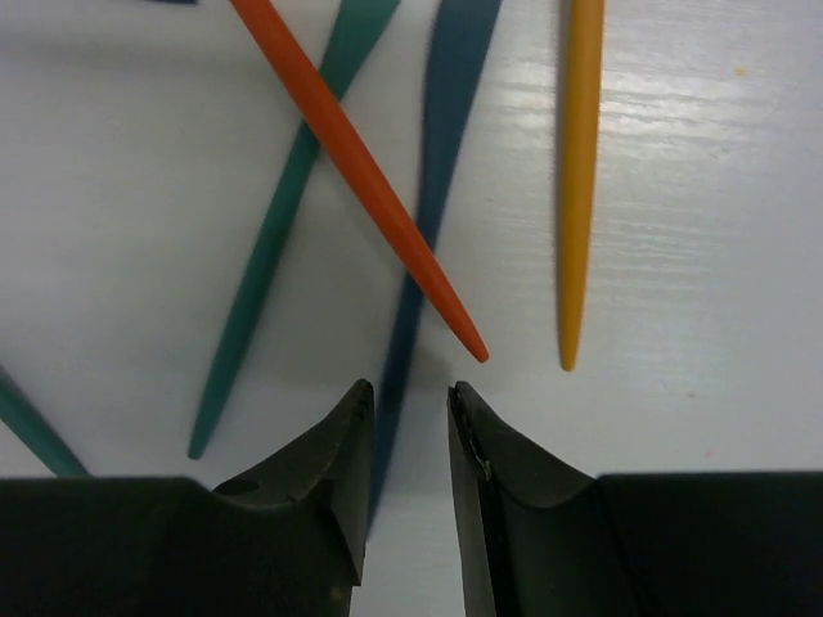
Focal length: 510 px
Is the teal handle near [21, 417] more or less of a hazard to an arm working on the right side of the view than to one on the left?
less
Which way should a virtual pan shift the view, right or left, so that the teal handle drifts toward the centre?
left
